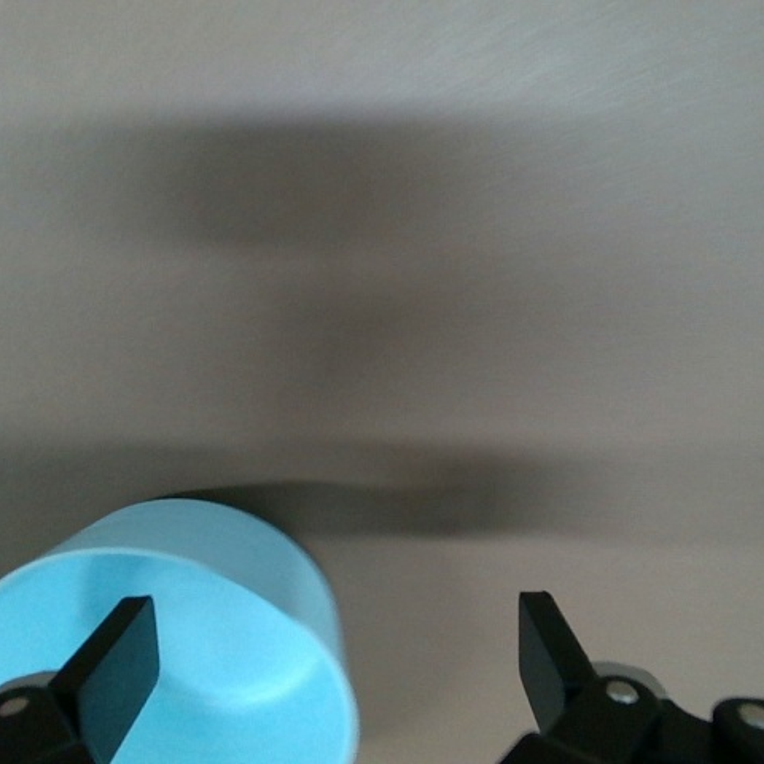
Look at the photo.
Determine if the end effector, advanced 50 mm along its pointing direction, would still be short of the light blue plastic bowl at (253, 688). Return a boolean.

true

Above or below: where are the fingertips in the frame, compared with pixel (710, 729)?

above

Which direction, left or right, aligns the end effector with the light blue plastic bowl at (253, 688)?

left

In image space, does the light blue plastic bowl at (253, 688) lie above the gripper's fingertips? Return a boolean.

false

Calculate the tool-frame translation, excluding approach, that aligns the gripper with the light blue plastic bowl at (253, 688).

left: 37 mm, down: 64 mm

